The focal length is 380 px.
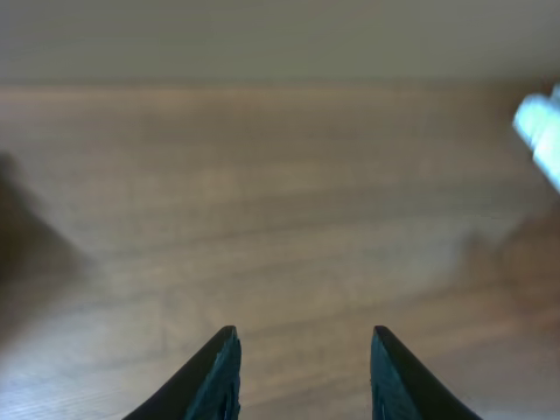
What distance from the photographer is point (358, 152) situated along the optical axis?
0.485m

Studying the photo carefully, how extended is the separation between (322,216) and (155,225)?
0.575ft

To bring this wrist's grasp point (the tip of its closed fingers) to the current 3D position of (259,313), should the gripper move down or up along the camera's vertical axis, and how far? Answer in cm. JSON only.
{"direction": "down", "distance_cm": 6.2}

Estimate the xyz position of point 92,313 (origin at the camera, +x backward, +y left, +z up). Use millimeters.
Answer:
(-335, 160, -89)

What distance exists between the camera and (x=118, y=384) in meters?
0.309

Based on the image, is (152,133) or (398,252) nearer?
(398,252)

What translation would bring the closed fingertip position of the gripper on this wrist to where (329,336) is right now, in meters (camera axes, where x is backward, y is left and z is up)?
(-0.257, -0.041, -0.085)

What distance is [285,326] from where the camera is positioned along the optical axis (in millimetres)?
352

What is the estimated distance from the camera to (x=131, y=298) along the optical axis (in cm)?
34.7

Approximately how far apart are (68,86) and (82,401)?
35.4 centimetres

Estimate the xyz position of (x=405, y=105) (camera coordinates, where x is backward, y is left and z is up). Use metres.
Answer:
(-0.552, -0.188, 0.156)

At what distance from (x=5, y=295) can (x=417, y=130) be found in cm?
50.4

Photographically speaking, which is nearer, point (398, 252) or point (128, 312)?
point (128, 312)

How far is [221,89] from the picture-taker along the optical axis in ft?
1.664

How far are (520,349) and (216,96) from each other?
461mm

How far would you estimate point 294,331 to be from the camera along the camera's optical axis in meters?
0.350

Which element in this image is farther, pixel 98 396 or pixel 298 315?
pixel 298 315

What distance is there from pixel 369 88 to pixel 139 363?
46.5 cm

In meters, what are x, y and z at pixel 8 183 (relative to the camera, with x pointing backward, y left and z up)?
(-0.389, 0.265, 0.026)

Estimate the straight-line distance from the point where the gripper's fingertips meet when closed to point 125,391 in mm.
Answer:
271

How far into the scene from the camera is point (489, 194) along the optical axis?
48.3 centimetres

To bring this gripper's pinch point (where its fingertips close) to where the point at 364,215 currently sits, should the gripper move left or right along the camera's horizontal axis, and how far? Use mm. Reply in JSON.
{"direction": "right", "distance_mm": 92}

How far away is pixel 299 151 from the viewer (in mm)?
471

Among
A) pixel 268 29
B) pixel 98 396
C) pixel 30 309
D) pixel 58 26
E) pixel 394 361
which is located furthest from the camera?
pixel 268 29

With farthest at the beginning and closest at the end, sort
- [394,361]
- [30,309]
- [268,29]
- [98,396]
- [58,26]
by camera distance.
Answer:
[268,29] > [58,26] > [30,309] > [98,396] > [394,361]

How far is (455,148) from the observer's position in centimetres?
52.0

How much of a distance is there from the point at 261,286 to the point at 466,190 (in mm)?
300
